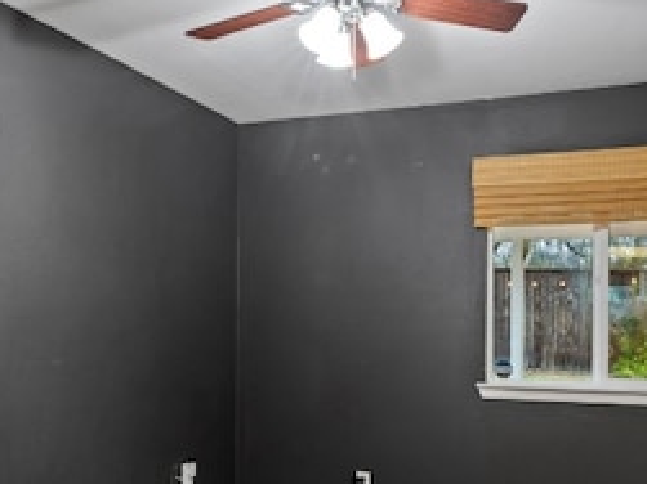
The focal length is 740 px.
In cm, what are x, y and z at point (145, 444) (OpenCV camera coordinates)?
(-92, 105, 372)

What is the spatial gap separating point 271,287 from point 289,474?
46.1 inches

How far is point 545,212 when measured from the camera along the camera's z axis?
3968 mm

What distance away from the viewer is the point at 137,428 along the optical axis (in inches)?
145

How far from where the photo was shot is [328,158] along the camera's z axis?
181 inches

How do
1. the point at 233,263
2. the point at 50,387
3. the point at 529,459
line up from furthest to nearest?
the point at 233,263 → the point at 529,459 → the point at 50,387

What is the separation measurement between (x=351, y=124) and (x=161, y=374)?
6.07 ft

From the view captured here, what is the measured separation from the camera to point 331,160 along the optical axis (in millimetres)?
4586

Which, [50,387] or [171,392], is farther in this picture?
[171,392]

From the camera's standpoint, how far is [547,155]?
4.02 m

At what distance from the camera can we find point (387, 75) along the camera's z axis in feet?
12.9

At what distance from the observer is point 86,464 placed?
331 centimetres

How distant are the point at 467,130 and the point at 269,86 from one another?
112 centimetres

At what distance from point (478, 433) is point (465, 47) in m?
2.01

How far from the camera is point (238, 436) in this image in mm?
4576

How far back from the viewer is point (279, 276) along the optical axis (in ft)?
15.2

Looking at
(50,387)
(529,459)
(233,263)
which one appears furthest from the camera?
(233,263)

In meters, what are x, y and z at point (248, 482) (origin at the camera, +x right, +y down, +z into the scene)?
(-0.47, 1.53, 4.52)

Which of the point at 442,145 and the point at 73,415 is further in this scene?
the point at 442,145

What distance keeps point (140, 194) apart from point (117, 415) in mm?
1124

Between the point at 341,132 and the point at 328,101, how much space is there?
26 centimetres

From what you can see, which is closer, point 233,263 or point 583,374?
point 583,374

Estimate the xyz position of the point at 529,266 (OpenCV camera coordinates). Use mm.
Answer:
(1143, 153, 4161)
